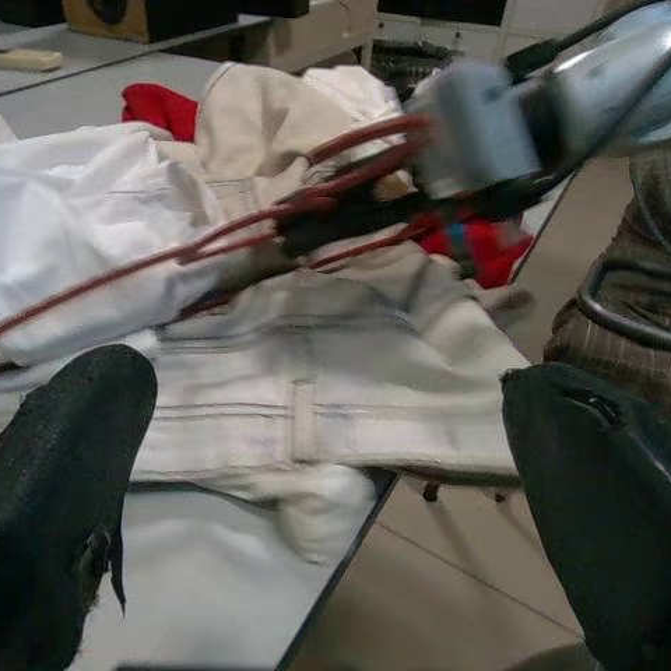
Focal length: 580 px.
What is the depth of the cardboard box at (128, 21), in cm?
103.6
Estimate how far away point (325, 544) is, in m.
0.233
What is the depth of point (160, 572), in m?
0.226
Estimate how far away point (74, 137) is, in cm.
34.4
